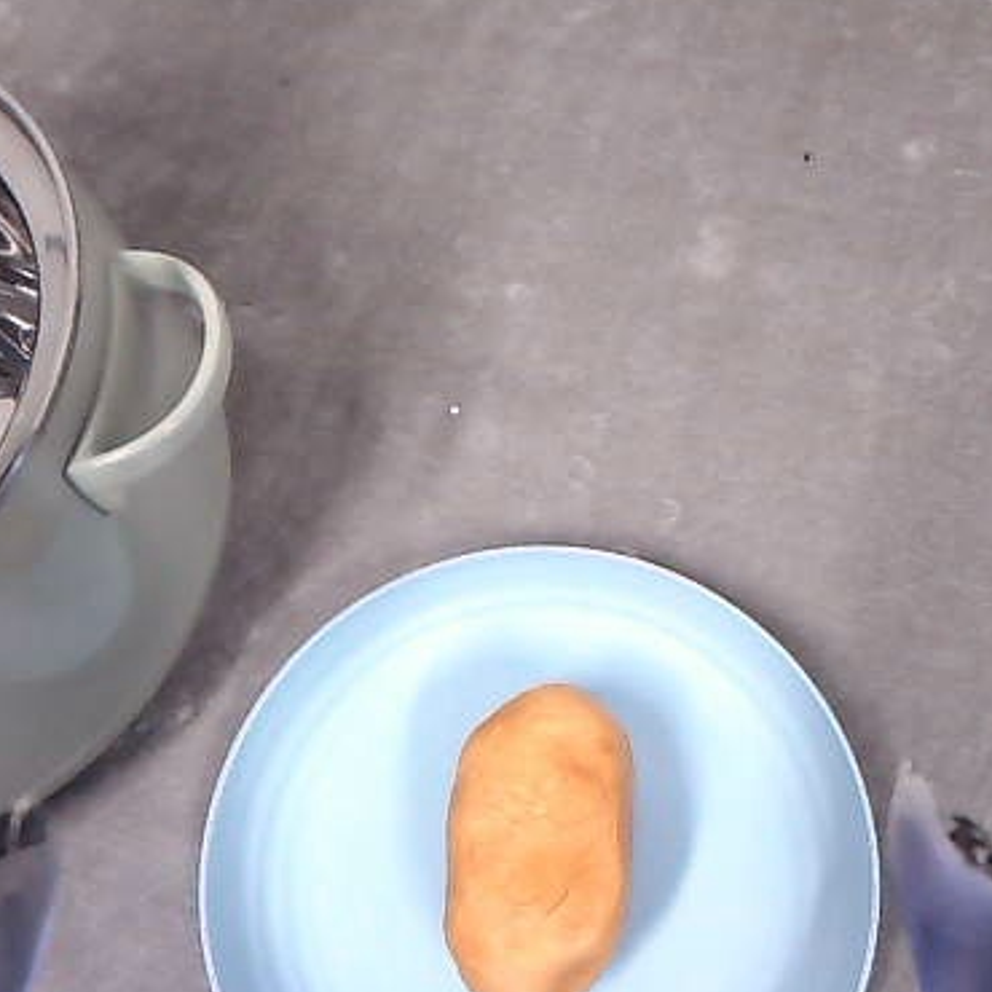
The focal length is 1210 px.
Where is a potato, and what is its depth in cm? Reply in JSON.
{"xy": [542, 805], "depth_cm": 32.7}
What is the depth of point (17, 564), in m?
0.319
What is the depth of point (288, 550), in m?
0.437
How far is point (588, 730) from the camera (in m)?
0.340
